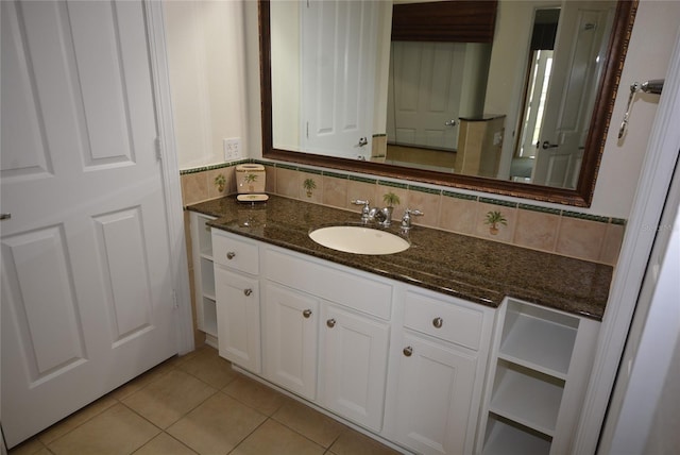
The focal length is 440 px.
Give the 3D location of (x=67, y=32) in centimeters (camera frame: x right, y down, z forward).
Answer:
(-96, -69, 153)

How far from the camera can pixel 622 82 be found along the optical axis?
141 cm

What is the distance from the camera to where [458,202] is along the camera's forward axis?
181 centimetres

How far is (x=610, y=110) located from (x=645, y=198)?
549 mm

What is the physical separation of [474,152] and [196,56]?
1.31 m

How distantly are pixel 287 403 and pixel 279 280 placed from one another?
63 centimetres

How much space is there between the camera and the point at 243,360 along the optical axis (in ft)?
6.73

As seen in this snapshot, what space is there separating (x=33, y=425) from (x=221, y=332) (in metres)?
0.79

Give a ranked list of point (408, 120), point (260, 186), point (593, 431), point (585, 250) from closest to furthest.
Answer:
point (593, 431), point (585, 250), point (408, 120), point (260, 186)

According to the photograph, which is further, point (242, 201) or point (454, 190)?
point (242, 201)

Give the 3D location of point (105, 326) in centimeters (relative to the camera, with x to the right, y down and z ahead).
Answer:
(-102, 43, 189)

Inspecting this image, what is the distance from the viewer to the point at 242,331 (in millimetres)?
1999

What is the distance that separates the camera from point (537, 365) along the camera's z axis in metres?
1.38

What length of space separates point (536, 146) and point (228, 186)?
150 cm

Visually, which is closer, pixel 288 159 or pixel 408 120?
pixel 408 120

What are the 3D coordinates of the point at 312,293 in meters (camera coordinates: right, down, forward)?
(-0.11, 0.26, 1.70)

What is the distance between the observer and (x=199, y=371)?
220 cm

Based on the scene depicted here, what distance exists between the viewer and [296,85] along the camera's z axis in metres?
2.24

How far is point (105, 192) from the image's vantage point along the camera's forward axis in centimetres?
177

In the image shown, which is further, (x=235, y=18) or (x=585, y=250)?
(x=235, y=18)

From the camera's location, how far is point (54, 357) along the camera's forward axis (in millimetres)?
1733

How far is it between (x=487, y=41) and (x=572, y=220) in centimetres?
74

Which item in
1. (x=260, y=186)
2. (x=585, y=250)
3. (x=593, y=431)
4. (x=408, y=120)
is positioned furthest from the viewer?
(x=260, y=186)
